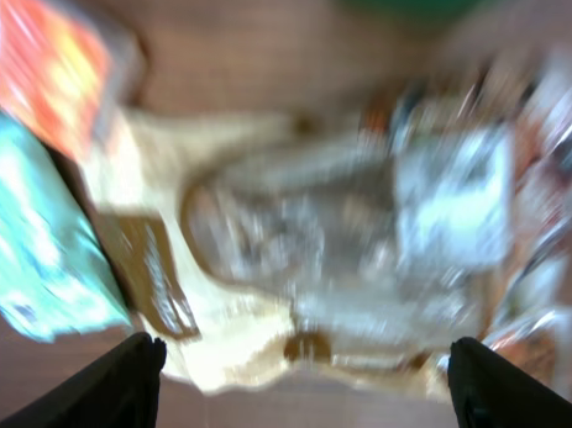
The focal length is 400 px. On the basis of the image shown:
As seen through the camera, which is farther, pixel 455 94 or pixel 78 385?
pixel 455 94

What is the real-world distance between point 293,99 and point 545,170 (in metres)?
0.103

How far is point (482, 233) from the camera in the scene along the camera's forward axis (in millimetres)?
143

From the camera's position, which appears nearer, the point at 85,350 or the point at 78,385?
the point at 78,385

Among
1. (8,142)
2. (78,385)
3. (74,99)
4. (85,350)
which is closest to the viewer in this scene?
(78,385)

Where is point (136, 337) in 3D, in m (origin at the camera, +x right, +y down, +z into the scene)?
(-0.032, 0.027, 0.090)

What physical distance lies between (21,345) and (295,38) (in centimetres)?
27.7

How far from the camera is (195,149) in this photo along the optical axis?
19.1 centimetres

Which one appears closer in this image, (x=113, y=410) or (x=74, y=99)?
(x=113, y=410)

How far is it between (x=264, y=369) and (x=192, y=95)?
0.151 m

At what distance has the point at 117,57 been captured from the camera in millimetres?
164

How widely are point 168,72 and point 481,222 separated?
0.148 meters

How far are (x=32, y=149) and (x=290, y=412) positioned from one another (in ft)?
0.667

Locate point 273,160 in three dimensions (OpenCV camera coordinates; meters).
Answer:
(-0.005, -0.023, 0.176)

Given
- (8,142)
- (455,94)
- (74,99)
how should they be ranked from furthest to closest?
(8,142), (74,99), (455,94)

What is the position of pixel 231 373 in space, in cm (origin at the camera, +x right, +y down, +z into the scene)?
(-3.0, 9.1, 23.1)

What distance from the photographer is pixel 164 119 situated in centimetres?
19.5

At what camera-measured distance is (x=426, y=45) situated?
0.501ft

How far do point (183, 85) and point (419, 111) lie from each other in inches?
4.21

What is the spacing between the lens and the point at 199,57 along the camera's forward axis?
0.179 meters

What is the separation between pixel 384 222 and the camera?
15.6 centimetres

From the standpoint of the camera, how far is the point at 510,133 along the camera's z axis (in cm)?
13.3

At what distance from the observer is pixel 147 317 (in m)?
0.236
